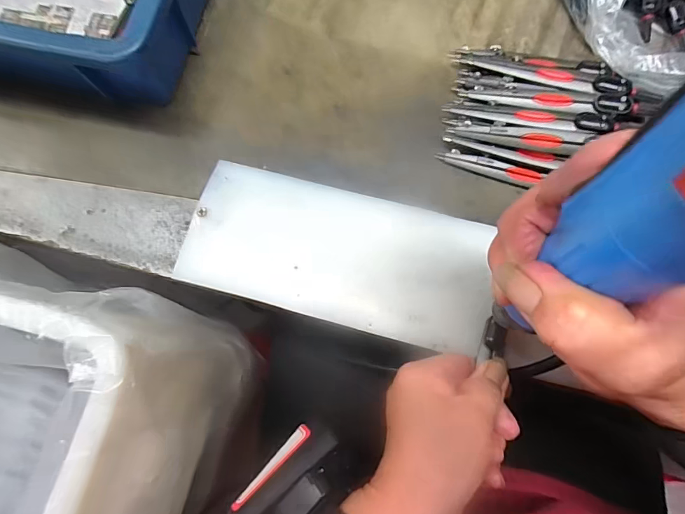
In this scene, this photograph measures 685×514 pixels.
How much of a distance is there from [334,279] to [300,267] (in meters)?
0.025

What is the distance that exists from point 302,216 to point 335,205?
0.025 meters

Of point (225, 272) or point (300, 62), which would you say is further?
point (300, 62)

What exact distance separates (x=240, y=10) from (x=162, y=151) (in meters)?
0.143

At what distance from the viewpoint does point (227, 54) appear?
32.7 centimetres

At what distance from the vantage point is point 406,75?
0.323 metres

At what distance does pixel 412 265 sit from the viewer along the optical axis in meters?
0.275

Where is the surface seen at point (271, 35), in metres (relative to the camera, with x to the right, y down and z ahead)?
(-0.059, -0.185, 0.333)

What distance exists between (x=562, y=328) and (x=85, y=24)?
405 mm

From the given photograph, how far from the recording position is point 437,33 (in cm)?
33.0

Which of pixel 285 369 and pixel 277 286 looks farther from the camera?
pixel 285 369

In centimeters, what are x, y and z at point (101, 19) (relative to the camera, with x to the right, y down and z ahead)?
(-20.1, -19.8, 33.2)

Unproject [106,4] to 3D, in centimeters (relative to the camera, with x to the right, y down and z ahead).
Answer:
(-19.9, -21.2, 33.6)

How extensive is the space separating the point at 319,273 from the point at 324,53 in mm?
185

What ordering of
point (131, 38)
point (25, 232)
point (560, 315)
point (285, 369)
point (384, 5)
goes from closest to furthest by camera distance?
point (560, 315) < point (131, 38) < point (25, 232) < point (384, 5) < point (285, 369)

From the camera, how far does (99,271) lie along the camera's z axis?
376 mm

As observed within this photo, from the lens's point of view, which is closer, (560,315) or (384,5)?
(560,315)

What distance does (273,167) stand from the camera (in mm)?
300

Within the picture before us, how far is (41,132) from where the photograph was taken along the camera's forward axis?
311mm

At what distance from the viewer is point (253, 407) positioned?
1.381 feet

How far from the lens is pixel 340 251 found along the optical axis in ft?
0.913

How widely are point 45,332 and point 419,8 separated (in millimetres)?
352

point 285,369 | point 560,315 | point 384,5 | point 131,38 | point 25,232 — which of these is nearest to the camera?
point 560,315
